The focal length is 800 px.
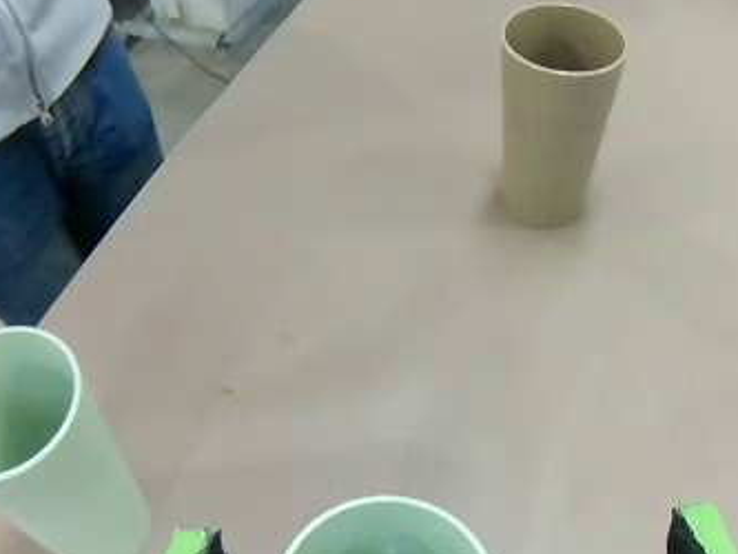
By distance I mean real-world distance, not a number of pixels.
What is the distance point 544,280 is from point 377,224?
13.8 centimetres

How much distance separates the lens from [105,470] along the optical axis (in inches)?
15.70

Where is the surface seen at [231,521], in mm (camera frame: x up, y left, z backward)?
(-153, 86, -483)

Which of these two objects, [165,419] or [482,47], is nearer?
[165,419]

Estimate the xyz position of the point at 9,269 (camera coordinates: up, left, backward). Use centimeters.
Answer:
(1.0, 38.5, -80.7)

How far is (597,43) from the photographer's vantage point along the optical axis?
54.4 centimetres

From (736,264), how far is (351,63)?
0.41 metres

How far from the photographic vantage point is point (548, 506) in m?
0.48

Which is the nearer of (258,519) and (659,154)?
(258,519)

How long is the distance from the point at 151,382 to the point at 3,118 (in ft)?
1.08

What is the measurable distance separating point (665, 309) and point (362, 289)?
22.6 centimetres

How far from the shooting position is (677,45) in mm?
778

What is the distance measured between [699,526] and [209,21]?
246.5 centimetres

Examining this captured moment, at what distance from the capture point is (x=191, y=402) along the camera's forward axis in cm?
54.0

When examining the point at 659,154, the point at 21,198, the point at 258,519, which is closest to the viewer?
the point at 258,519

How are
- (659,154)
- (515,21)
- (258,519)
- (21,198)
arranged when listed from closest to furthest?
(258,519) < (515,21) < (659,154) < (21,198)

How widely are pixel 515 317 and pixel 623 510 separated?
16.3 cm

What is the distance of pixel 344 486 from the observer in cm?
49.5

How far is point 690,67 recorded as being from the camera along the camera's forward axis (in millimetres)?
754

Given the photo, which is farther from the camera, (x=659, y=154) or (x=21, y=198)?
(x=21, y=198)

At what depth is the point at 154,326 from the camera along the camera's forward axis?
58.5 centimetres

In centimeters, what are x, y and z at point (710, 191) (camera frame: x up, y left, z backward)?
(7.4, -29.0, -64.2)

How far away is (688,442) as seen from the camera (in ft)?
1.64
